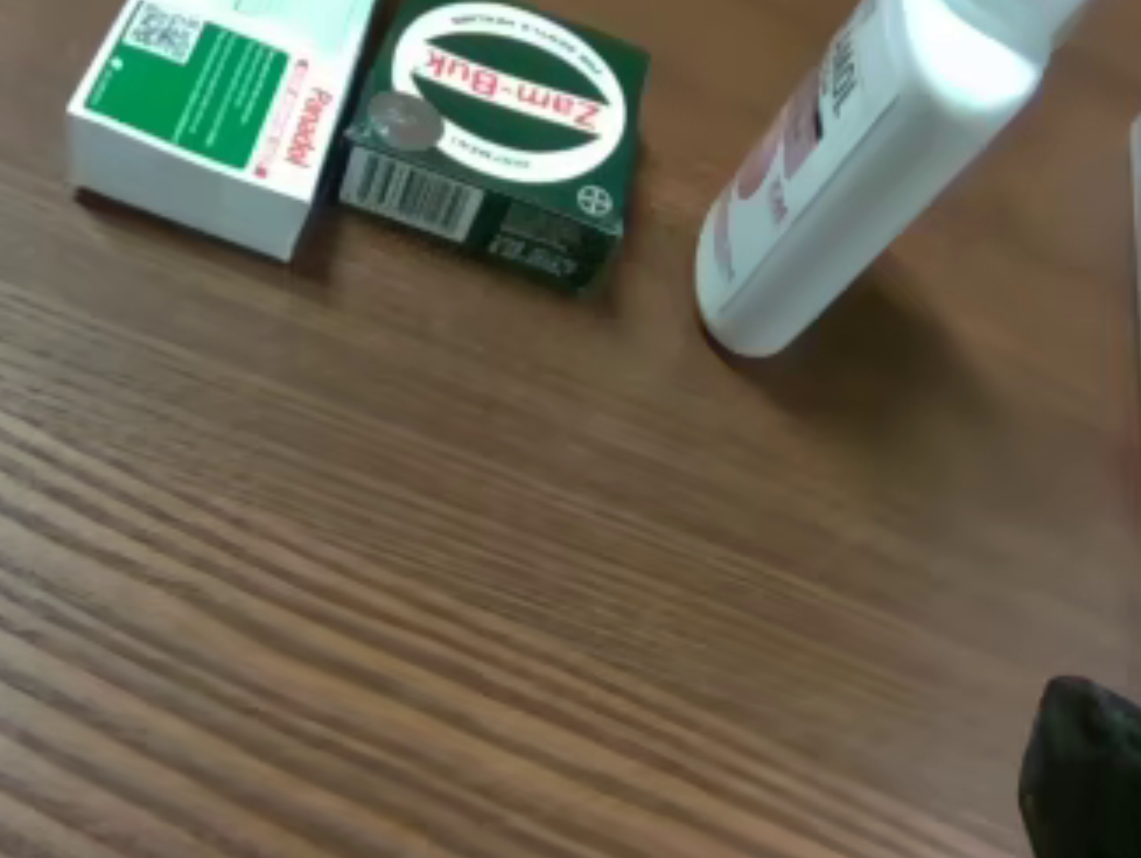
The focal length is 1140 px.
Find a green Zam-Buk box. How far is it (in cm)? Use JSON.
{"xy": [495, 120], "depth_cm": 25.7}
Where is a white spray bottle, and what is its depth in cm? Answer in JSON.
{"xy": [915, 89], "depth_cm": 20.2}
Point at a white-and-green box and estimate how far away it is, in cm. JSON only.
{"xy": [215, 89], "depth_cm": 23.6}
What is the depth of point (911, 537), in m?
0.262
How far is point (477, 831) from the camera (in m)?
0.200
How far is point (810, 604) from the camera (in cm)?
24.5
